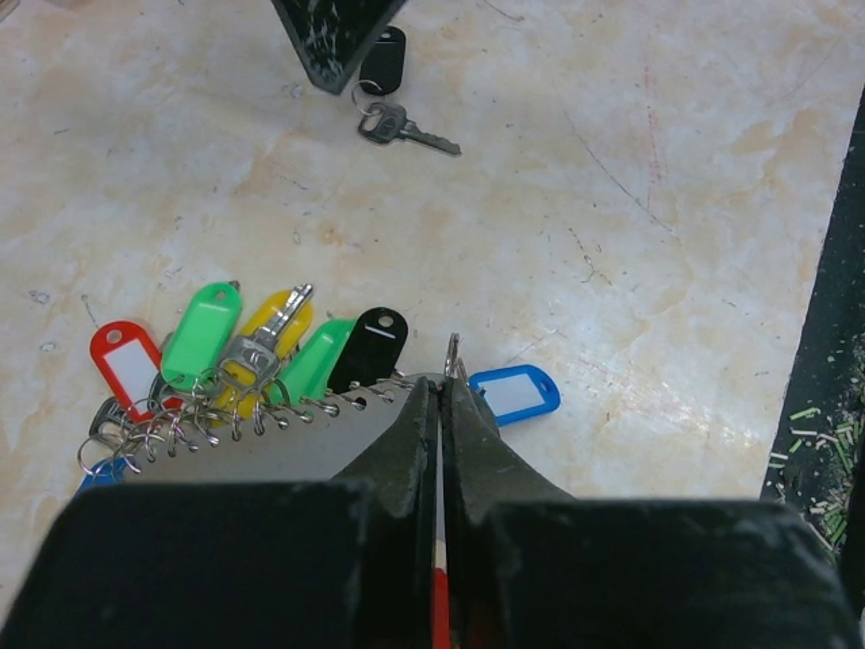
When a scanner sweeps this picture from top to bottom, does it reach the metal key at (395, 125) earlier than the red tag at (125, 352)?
Yes
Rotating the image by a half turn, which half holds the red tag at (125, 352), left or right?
Right
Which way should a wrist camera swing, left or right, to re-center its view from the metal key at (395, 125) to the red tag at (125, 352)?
Left
